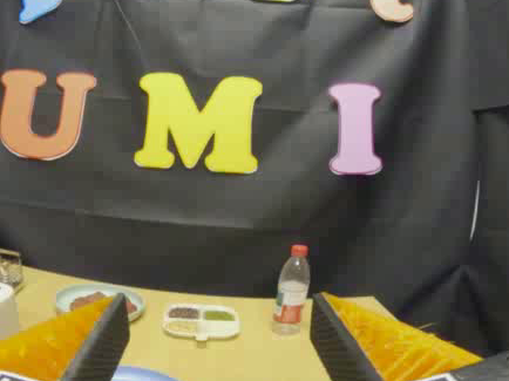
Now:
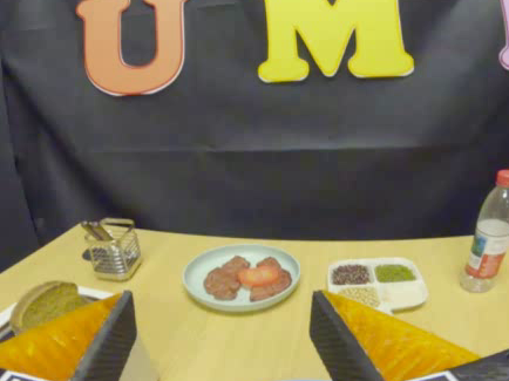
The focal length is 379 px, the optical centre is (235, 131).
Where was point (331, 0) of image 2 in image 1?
[199, 108]
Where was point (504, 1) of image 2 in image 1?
[342, 118]
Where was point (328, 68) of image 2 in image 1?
[189, 161]
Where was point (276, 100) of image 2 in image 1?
[145, 180]
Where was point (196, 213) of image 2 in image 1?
[68, 262]
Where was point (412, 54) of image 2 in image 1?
[257, 157]
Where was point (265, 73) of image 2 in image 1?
[140, 158]
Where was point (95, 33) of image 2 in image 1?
[12, 101]
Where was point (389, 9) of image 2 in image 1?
[244, 120]
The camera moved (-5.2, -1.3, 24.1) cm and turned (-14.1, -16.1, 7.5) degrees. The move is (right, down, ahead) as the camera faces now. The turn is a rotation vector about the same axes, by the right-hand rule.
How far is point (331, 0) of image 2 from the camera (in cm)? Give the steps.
In image 1: (199, 108)
Lens distortion: too large to triangulate
Depth by eye ≈ 79.7 cm
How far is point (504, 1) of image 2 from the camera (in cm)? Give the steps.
In image 1: (342, 118)
Lens distortion: too large to triangulate
Depth by eye ≈ 68.1 cm
